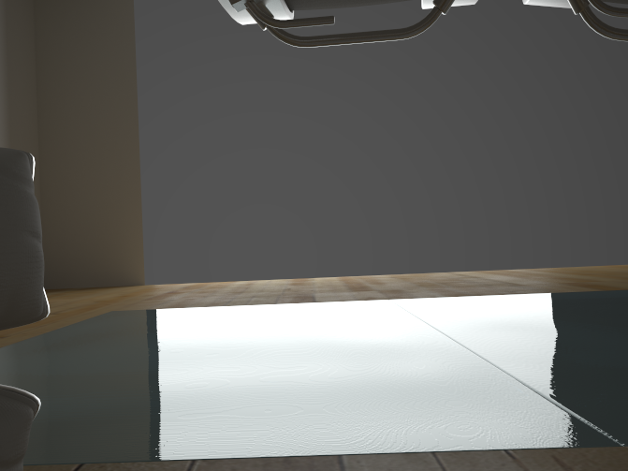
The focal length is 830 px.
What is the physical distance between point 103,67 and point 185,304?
3.01 m

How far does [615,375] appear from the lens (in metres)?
1.33

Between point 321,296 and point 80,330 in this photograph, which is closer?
point 80,330

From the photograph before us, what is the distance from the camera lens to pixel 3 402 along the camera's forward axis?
0.56 meters

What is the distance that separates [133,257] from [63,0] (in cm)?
195

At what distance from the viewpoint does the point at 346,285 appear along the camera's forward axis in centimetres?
467

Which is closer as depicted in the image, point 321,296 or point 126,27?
point 321,296

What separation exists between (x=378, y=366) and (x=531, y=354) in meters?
0.31

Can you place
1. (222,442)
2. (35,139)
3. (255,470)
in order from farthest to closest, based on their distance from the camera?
(35,139) → (222,442) → (255,470)

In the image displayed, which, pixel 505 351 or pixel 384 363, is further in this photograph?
pixel 505 351

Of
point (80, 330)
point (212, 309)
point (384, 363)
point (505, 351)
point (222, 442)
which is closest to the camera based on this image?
point (222, 442)

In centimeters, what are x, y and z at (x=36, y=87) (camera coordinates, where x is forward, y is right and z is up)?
(591, -202, 108)

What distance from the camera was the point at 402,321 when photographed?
7.75 feet

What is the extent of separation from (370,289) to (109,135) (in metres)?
2.72

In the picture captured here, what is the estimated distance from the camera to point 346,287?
172 inches

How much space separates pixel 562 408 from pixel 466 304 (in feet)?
5.92

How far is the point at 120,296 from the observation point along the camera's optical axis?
4.46m

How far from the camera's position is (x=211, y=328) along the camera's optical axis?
7.83 feet

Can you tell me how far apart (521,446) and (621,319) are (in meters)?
1.40

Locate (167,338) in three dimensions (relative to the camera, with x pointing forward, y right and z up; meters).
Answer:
(2.15, -0.38, -0.27)

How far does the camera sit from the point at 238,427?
104 cm

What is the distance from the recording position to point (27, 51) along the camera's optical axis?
5753mm

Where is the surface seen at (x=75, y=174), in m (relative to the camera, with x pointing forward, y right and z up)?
(5.91, -1.73, 0.44)
